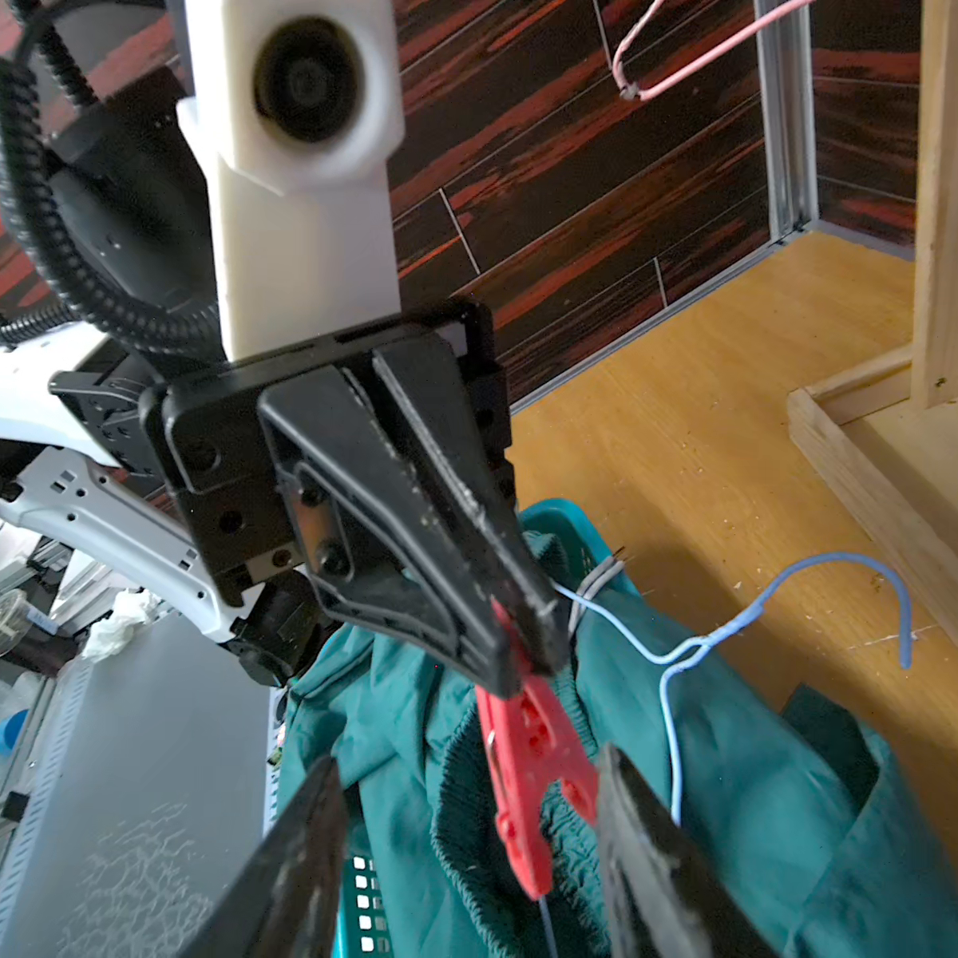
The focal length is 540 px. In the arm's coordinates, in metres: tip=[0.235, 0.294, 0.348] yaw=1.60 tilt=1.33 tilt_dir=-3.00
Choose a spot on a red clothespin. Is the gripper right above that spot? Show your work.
Red clothespin: pixel (526, 771)
Where the gripper would land: (512, 828)
Gap right in the picture: about 0.007 m
Gap up in the picture: about 0.007 m
Picture right, in the arm's axes = (cos(yaw), sin(yaw)) = (cos(1.60), sin(1.60)) = (-0.029, 1.000)
Picture up, in the arm's axes = (-sin(yaw), cos(yaw)) = (-1.000, -0.029)
Move = gap right * picture right + gap up * picture up = 0.007 * (-0.029, 1.000) + 0.007 * (-1.000, -0.029) = (-0.007, 0.007) m
Goal = tip + move = (0.235, 0.294) + (-0.007, 0.007) = (0.228, 0.301) m
Length of the move = sqrt((-0.007)^2 + 0.007^2) = 0.010 m
Lined up (within 0.02 m)? 0.010 < 0.02, so yes
